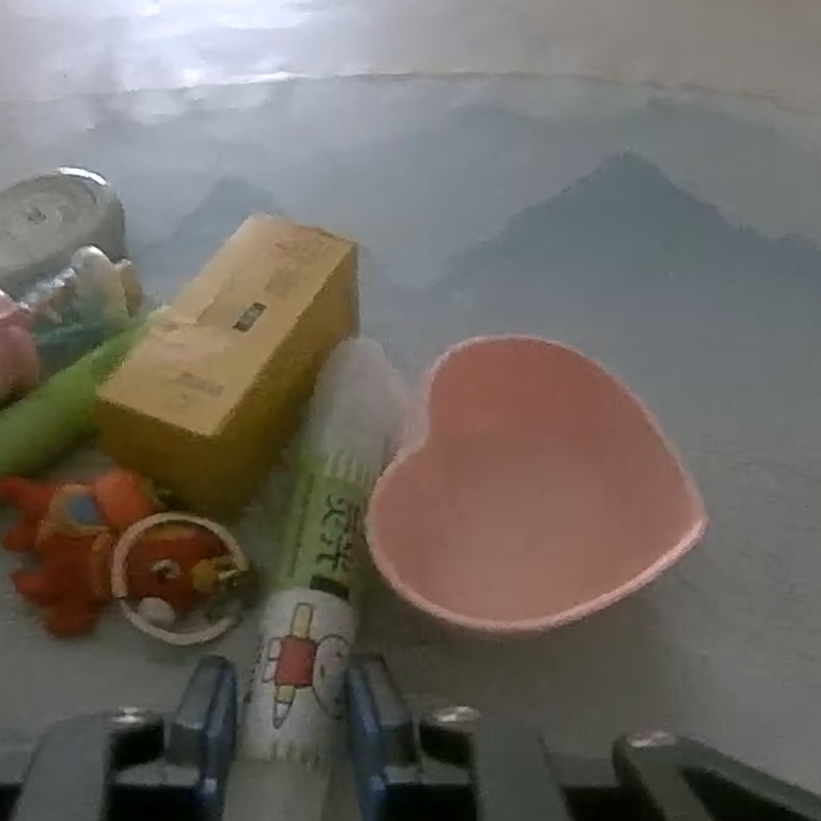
How far should the jaws open to grab the yellow box?
3.9 cm
I'd like to know the distance between the yellow box at <203, 403> and the pink heart-shaped bowl at <538, 496>.
7.7 cm
What depth does the camera see the pink heart-shaped bowl at?
19.7 cm
How far away from the viewer does the yellow box sit?
18.7 cm
